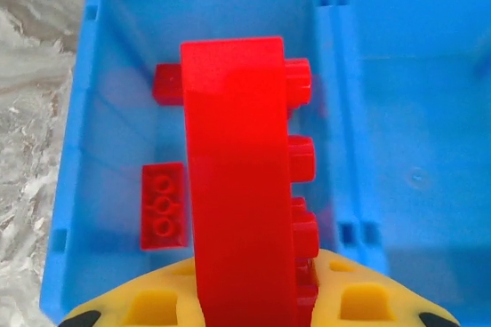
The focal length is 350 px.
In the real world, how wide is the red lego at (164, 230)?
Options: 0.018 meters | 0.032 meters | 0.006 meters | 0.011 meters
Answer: 0.032 meters
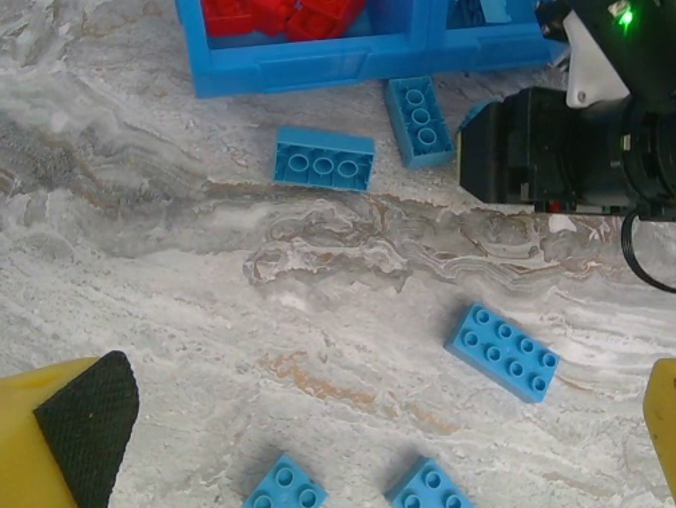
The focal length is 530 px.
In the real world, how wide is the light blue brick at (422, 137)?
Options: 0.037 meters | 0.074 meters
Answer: 0.037 meters
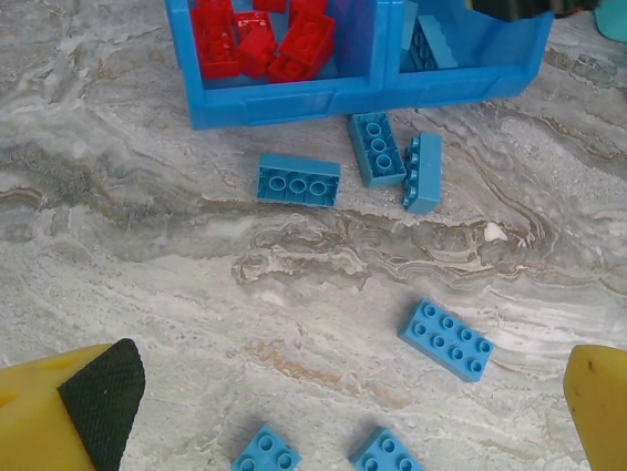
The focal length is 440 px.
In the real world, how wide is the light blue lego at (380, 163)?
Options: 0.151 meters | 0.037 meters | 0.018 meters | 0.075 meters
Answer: 0.037 meters
